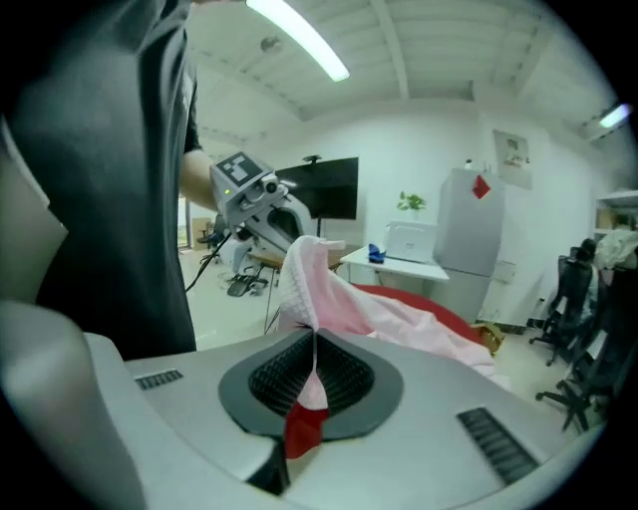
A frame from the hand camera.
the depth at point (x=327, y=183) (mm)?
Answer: About 1681 mm.
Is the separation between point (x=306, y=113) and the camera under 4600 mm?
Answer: Yes.
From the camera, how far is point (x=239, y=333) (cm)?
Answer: About 123.5 cm.
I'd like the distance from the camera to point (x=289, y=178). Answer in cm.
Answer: About 194.3 cm.
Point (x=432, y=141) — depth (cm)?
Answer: About 122.4 cm.
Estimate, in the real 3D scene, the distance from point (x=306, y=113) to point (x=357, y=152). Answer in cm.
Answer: About 133.5 cm.
